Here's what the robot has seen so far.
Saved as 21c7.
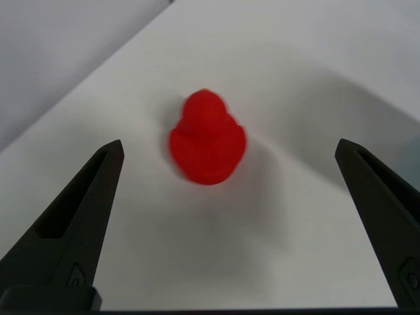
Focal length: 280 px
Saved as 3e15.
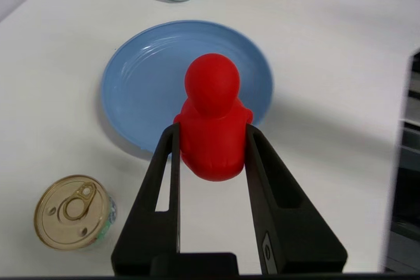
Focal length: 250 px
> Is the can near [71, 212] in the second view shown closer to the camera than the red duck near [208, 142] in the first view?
no
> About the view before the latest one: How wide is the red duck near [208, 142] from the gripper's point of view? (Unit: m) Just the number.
0.045
